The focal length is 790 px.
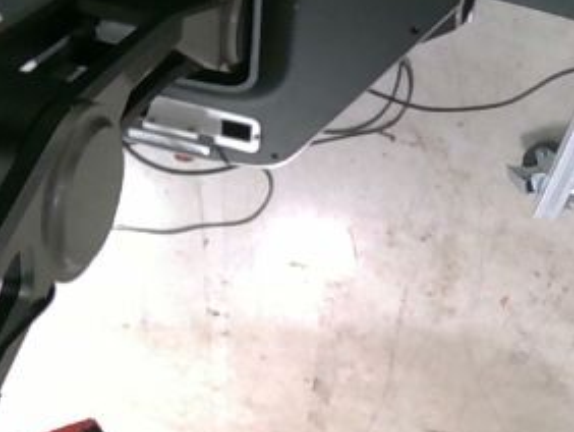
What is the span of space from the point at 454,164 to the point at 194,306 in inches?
31.10

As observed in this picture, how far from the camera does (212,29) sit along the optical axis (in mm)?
809

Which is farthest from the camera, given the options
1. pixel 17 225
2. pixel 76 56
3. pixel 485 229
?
pixel 485 229

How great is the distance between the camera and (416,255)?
1.62 m

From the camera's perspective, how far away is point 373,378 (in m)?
1.98

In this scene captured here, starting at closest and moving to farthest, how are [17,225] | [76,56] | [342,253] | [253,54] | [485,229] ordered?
[17,225], [76,56], [253,54], [485,229], [342,253]

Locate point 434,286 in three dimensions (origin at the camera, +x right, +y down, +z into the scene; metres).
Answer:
(0.319, 0.152, 1.673)

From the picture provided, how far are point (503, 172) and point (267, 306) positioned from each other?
2.285ft

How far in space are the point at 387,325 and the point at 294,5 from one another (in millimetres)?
1101

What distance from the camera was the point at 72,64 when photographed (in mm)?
775

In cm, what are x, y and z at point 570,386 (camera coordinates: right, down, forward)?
(68.4, 41.1, 180.4)

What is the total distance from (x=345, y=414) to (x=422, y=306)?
1.766ft

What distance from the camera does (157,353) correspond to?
6.954 ft

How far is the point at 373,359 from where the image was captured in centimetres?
191.7

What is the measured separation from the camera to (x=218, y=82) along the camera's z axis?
93.6 centimetres

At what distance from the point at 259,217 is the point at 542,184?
0.59m

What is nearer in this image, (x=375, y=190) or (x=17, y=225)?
(x=17, y=225)

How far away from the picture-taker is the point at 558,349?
1.72 meters

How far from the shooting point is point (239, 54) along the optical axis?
897mm

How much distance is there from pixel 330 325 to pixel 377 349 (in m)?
0.14

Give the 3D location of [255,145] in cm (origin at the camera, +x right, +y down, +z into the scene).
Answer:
(-3.5, -8.5, 99.2)

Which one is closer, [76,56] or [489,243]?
[76,56]
